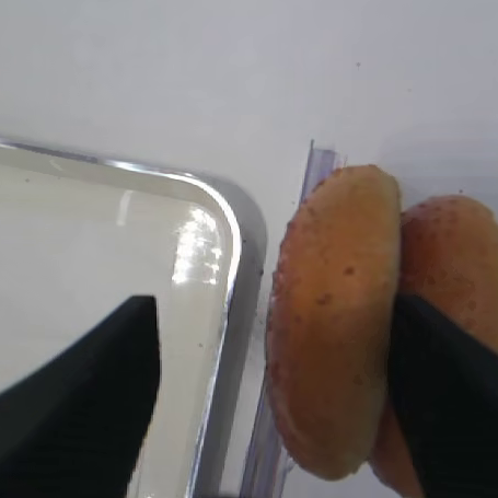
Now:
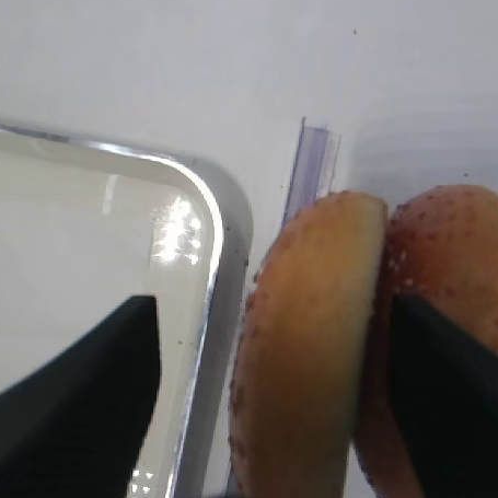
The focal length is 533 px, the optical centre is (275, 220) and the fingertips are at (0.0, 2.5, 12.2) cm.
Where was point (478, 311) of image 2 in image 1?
[454, 296]
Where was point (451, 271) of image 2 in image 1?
[433, 264]
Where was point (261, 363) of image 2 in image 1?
[290, 339]
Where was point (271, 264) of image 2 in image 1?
[292, 244]
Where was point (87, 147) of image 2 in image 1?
[106, 165]
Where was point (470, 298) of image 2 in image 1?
[447, 285]
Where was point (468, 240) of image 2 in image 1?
[449, 238]
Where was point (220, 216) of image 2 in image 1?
[238, 228]
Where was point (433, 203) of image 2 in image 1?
[424, 209]
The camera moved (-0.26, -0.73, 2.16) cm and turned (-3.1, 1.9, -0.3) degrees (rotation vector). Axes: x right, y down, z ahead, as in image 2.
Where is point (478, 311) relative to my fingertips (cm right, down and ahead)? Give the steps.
In image 1: (454, 296)
Lens distortion: small
With the camera's turn undone = (454, 296) rotated by (3.1, -1.9, 0.3) degrees = (433, 267)
Parallax in x = 433 - 478 = -45 px
Pixels from centre = 433 - 275 = 158 px
Depth = (focal length · move right - pixels from centre · move ahead) / parallax = (533 · (-0.26) - 158 · 2.16) / (-45) = (-138.58 - 341.28) / (-45) = -479.86 / (-45) = 10.7 cm
Right of the camera = (x - centre x) · depth / focal length = (478 - 275) · 10.7 / 533 = 4.1 cm
Down from the camera = (y - centre y) · depth / focal length = (311 - 220) · 10.7 / 533 = 1.8 cm
Offset = (right, down, depth) - fingertips = (4.1, 1.8, 10.7) - (0.0, 2.5, 12.2) = (4.1, -0.7, -1.5) cm
Is that point where the fingertips would close? maybe
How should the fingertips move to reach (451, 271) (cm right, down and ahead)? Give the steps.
In image 1: (433, 264)
Lens distortion: small
With the camera's turn undone = (433, 264) rotated by (3.1, -1.9, 0.3) degrees = (413, 236)
Parallax in x = 413 - 451 = -38 px
Pixels from centre = 413 - 275 = 138 px
Depth = (focal length · move right - pixels from centre · move ahead) / parallax = (533 · (-0.26) - 138 · 2.16) / (-38) = (-138.58 - 298.08) / (-38) = -436.66 / (-38) = 11.5 cm
Right of the camera = (x - centre x) · depth / focal length = (451 - 275) · 11.5 / 533 = 3.8 cm
Down from the camera = (y - centre y) · depth / focal length = (271 - 220) · 11.5 / 533 = 1.1 cm
Offset = (right, down, depth) - fingertips = (3.8, 1.1, 11.5) - (0.0, 2.5, 12.2) = (3.8, -1.4, -0.7) cm
Is that point where the fingertips would close? maybe
